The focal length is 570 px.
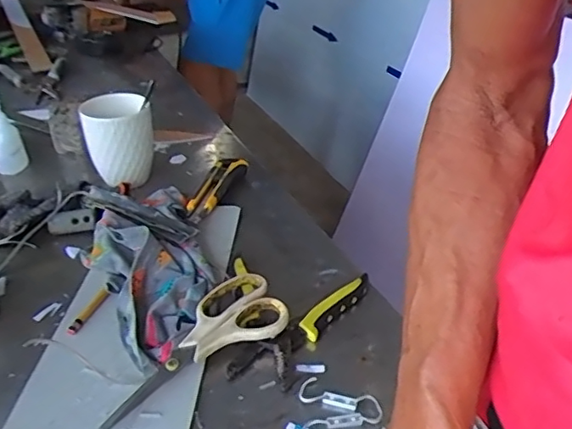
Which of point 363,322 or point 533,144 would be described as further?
point 363,322

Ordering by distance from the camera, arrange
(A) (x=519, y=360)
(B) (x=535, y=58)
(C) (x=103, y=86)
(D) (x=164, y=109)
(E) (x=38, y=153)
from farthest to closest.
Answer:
(C) (x=103, y=86) > (D) (x=164, y=109) > (E) (x=38, y=153) > (B) (x=535, y=58) > (A) (x=519, y=360)

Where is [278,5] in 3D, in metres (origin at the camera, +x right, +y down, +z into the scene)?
(-0.029, -0.846, 2.324)

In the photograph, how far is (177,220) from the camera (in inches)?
24.06

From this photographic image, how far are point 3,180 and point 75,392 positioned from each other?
40.5 cm

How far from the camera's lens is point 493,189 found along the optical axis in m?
0.35

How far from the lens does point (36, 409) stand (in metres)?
0.44

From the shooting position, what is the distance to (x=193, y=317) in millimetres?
504

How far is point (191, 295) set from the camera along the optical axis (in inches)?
20.46

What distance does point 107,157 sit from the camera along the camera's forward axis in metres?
0.68

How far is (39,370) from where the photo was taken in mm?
466

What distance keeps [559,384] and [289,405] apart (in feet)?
0.77

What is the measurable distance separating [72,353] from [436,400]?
0.31m

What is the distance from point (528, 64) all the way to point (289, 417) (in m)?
0.29

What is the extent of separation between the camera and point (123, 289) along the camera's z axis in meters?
0.53

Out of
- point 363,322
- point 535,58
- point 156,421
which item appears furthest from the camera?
point 363,322

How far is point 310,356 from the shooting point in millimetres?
490

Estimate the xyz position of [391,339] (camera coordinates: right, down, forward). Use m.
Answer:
(0.092, 0.109, 0.499)

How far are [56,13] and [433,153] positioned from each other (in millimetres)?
1115

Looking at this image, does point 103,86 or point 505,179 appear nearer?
point 505,179

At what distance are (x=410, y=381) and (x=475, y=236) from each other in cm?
9.5

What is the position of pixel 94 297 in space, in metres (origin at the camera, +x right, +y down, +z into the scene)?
(-0.178, 0.077, 0.535)

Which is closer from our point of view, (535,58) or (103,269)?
(535,58)
